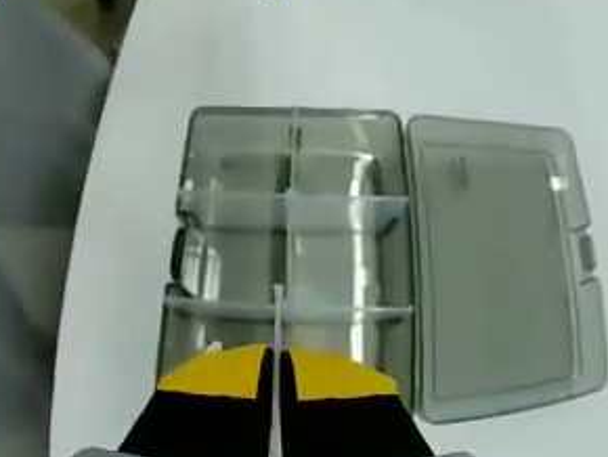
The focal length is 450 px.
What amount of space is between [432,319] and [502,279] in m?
0.048

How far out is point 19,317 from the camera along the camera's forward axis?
23.3cm

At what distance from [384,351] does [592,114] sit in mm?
240

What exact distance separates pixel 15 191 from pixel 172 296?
0.136m

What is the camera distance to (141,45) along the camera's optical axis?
30.0 cm

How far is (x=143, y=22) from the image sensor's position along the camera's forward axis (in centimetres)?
30.7

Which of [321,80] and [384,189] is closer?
[384,189]

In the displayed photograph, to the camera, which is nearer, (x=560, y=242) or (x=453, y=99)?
(x=560, y=242)

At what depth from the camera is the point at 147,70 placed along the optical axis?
291mm

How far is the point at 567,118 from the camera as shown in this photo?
28.3 centimetres

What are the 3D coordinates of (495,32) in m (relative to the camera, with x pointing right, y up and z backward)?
(0.158, 0.151, -0.308)

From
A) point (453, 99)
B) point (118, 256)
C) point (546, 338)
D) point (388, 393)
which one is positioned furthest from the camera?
point (453, 99)

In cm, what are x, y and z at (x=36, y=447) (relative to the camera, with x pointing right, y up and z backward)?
(-15.9, -14.5, -21.6)

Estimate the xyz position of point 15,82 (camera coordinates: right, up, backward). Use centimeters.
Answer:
(-18.1, 8.5, -22.5)

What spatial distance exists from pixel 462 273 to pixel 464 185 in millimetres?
50

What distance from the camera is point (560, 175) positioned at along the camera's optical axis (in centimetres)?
24.1

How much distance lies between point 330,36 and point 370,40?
0.030m

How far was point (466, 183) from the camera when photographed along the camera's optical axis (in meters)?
0.239

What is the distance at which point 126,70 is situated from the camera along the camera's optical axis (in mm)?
292

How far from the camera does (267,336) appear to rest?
235 mm

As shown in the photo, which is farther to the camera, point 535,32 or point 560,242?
point 535,32

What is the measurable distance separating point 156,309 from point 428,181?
167 mm

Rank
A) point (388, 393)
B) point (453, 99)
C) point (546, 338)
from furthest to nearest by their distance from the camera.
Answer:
point (453, 99), point (546, 338), point (388, 393)
